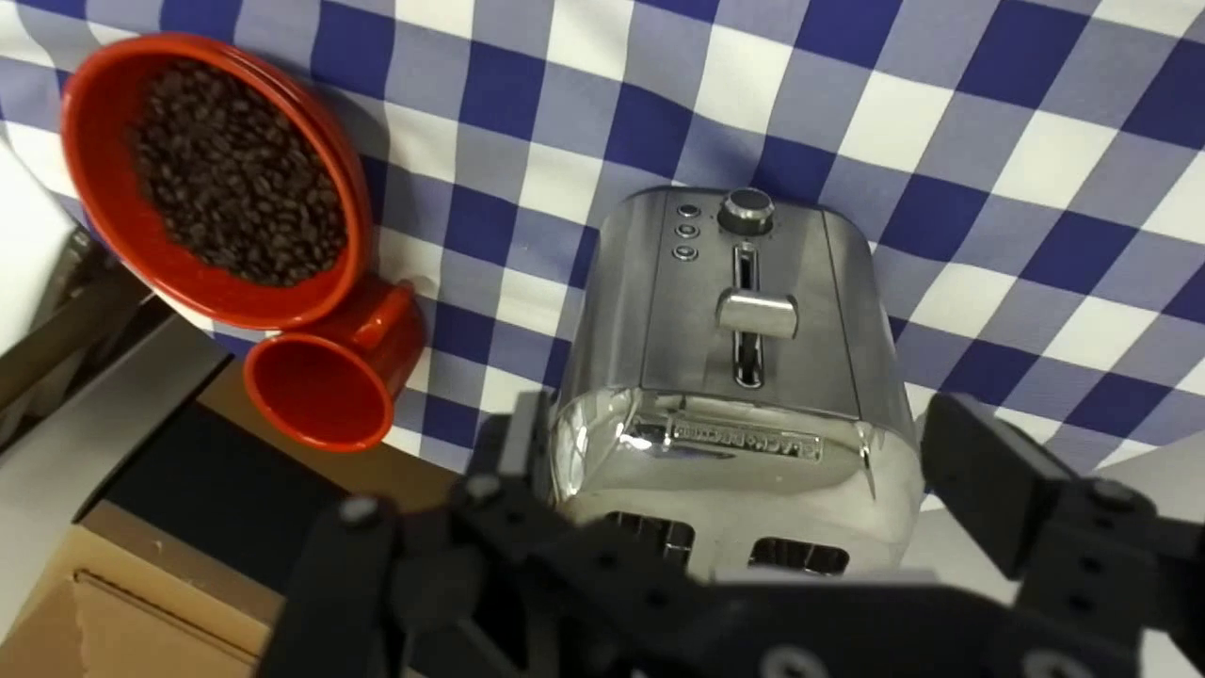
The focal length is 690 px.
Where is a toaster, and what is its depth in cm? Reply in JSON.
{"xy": [734, 439], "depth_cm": 25.0}
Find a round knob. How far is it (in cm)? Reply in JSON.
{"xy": [747, 210], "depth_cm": 32.3}
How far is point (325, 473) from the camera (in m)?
0.820
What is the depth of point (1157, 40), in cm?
30.8
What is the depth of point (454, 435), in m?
0.533
